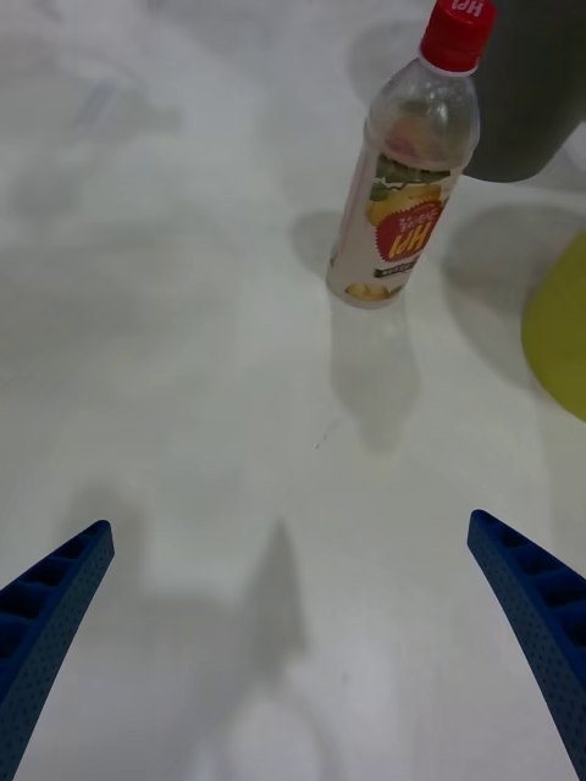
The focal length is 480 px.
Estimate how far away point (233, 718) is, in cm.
27.0
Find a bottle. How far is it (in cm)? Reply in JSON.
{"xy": [403, 182], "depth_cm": 28.4}
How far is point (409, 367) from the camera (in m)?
0.382
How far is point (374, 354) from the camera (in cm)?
38.4
